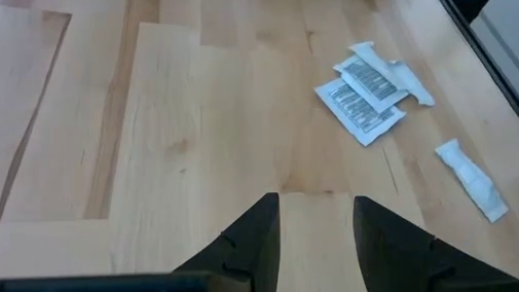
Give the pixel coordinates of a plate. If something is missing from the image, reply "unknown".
unknown
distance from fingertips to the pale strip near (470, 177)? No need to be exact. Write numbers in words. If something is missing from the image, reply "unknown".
seventeen centimetres
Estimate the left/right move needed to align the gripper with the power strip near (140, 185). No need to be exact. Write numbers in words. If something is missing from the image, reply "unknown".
unknown
